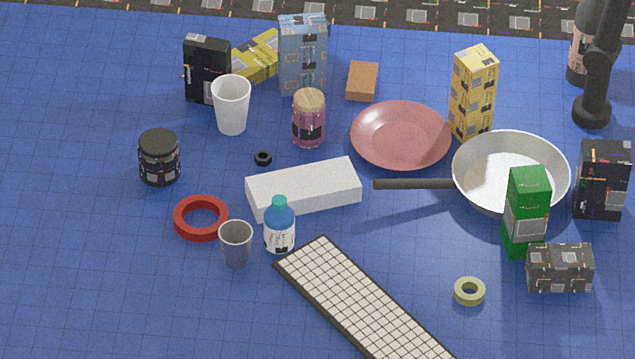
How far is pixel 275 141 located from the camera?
3.522 m

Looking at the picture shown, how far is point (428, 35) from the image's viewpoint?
12.361 feet

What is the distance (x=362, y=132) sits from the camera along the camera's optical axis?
3.528m

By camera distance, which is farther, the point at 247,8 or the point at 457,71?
the point at 247,8

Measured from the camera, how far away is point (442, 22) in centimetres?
526.1

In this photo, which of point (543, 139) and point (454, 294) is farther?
point (543, 139)

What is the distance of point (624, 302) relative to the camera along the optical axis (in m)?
3.233

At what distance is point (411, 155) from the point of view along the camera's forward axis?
11.465 feet

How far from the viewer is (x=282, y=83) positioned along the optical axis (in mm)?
3590

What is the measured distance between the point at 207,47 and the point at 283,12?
1.824m

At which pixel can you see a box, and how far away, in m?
(559, 267), 3.196 m

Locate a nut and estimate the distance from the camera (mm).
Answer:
[263,155], 3482 mm

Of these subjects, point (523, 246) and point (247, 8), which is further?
point (247, 8)

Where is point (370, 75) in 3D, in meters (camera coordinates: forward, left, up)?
(3.632, -0.113, 0.224)

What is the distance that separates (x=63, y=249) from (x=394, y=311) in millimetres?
658

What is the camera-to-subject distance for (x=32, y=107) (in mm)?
3580

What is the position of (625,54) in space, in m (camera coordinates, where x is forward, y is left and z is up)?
(3.735, -0.678, 0.274)

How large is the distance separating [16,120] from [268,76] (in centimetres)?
54.4

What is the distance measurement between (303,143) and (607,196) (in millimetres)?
629
